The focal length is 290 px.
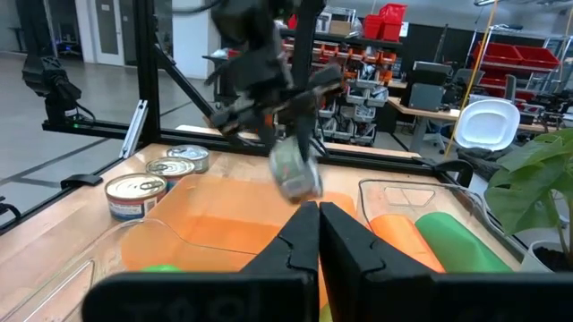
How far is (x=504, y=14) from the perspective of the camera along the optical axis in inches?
139.96

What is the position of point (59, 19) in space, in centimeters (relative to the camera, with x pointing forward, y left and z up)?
(356.9, 279.4, 178.1)

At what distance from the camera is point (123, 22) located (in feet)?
11.916

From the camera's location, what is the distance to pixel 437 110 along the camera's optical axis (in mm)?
2126

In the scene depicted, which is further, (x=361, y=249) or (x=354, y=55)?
(x=354, y=55)

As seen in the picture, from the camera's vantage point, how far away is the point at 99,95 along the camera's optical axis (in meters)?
2.971

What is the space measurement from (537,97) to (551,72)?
1469 millimetres

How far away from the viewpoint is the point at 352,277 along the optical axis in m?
0.065

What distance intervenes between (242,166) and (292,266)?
59.8 cm

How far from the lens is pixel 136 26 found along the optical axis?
0.601 meters

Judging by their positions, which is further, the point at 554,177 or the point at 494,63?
the point at 494,63

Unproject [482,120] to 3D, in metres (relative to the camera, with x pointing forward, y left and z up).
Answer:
(1.893, -1.304, 0.277)

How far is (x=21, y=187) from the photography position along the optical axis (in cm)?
159.4

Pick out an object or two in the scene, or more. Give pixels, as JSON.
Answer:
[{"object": "can", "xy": [295, 172]}]

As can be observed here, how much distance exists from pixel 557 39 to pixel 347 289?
200.38 inches

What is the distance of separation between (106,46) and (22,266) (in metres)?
4.252

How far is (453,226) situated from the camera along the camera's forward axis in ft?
1.292
